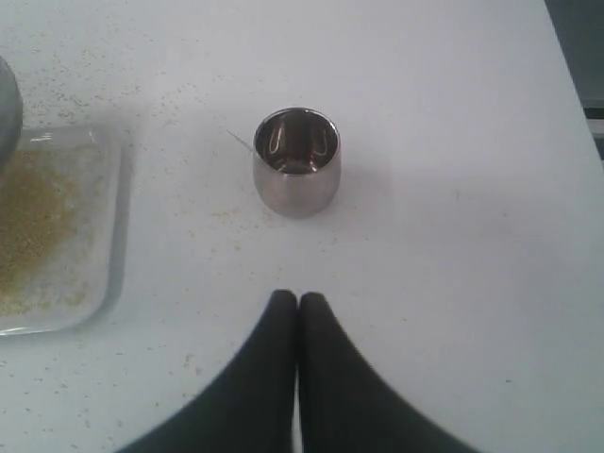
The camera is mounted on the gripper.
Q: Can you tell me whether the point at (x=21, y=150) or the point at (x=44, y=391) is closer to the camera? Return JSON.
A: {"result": "point at (x=44, y=391)"}
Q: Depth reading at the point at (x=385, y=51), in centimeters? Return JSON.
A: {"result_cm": 52.3}
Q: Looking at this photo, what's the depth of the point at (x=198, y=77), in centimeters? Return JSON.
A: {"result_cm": 50.6}
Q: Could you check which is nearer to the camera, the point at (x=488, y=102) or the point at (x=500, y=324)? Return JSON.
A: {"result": "point at (x=500, y=324)"}
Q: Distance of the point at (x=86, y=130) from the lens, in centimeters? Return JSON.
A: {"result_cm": 46.2}
